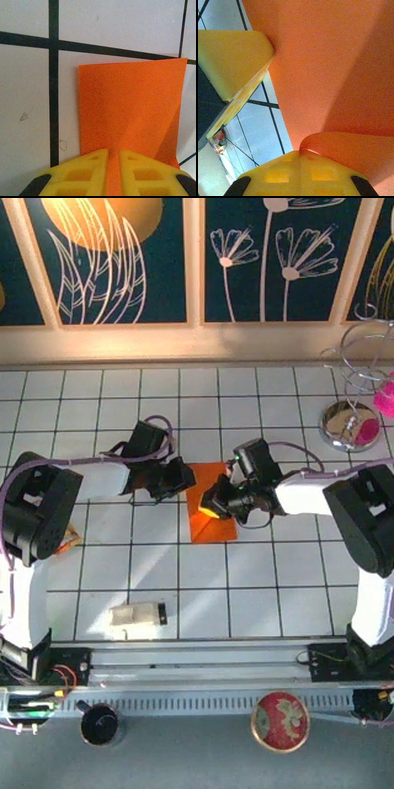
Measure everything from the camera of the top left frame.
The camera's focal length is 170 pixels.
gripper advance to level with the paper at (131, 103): 1.8 cm.
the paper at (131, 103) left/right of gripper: Right.
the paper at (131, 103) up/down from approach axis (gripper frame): Up by 2.4 cm.
